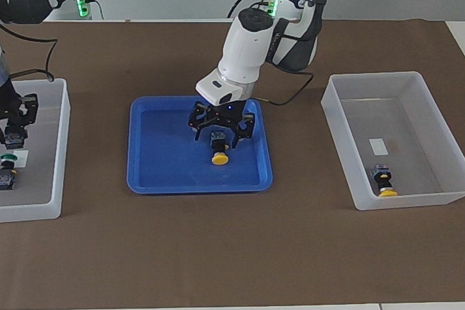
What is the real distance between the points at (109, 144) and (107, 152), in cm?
2.3
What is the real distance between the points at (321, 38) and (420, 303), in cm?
72.2
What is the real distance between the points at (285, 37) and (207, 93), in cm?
19.8
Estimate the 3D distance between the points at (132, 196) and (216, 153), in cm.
22.1
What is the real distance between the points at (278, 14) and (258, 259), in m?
0.850
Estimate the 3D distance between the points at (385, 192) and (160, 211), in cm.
50.7
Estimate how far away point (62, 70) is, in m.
1.126
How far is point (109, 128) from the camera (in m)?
1.018
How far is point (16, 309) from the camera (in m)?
0.775
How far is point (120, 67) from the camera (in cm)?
113.7
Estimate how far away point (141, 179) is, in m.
0.933
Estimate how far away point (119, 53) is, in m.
1.170
